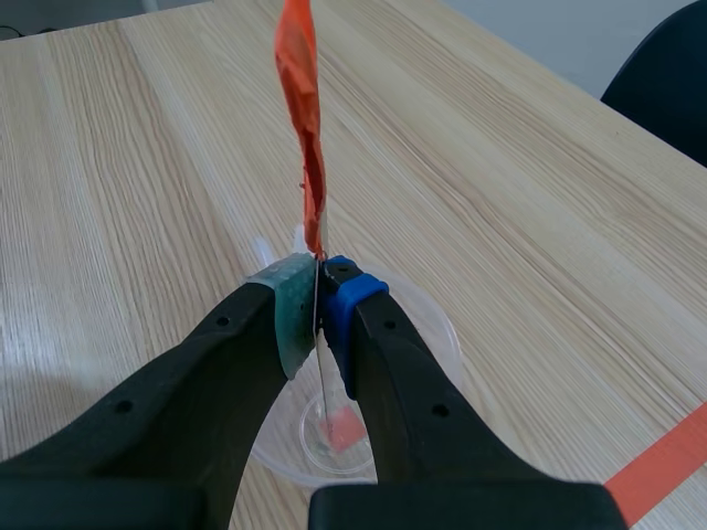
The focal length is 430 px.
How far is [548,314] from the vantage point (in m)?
0.28

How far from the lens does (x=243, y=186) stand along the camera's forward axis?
1.157ft

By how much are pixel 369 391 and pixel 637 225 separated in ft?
1.09

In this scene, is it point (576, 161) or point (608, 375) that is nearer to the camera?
point (608, 375)

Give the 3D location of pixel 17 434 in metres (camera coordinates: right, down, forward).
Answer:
(-0.186, 0.093, 0.230)

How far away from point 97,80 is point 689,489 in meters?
0.59

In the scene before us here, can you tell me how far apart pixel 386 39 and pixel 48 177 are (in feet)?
1.26

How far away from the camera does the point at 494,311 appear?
0.935 ft

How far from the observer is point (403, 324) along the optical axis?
90 millimetres

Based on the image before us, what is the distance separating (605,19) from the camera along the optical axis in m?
0.77

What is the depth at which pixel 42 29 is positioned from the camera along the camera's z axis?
3.412 ft

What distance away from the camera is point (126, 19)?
1.748ft

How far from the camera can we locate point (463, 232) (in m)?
0.33

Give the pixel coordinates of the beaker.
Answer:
(425,332)

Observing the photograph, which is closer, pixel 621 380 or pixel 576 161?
pixel 621 380

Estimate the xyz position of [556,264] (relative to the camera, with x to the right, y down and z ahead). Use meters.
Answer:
(0.141, 0.001, 0.310)

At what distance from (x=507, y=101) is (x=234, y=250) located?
31.3 centimetres
